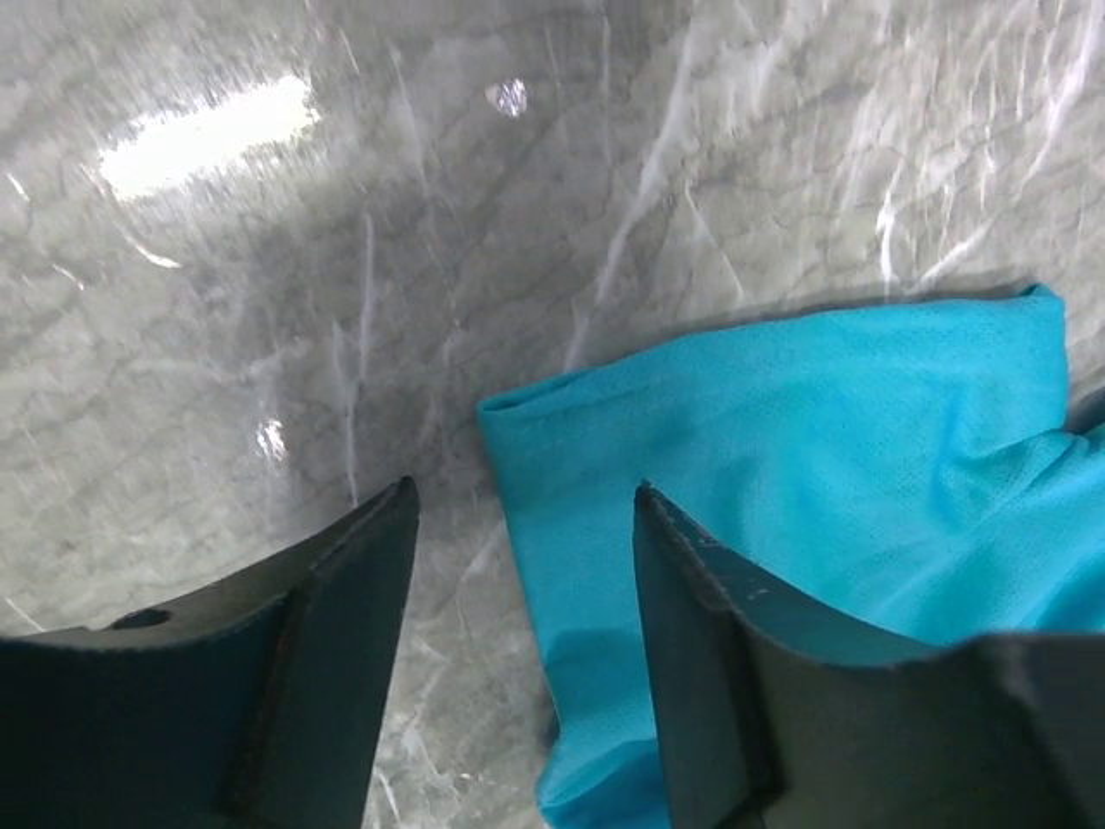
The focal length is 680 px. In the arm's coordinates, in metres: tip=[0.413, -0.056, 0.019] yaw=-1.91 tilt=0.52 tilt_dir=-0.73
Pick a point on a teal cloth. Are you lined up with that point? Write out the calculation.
Teal cloth: pixel (881, 453)
Where the gripper would land: (519, 489)
Offset right in the picture ≈ 0.092 m
Offset up in the picture ≈ 0.002 m
Picture right, in the arm's axes = (cos(yaw), sin(yaw)) = (cos(-1.91), sin(-1.91)) = (-0.333, -0.943)
Picture up, in the arm's axes = (-sin(yaw), cos(yaw)) = (0.943, -0.333)
Move = offset right * picture right + offset up * picture up = 0.092 * (-0.333, -0.943) + 0.002 * (0.943, -0.333) = (-0.029, -0.087) m
Goal = tip + move = (0.413, -0.056) + (-0.029, -0.087) = (0.384, -0.143) m
Length of the move = sqrt((-0.029)^2 + (-0.087)^2) = 0.092 m
Lined up (within 0.02 m)? 0.092 >= 0.02, so no
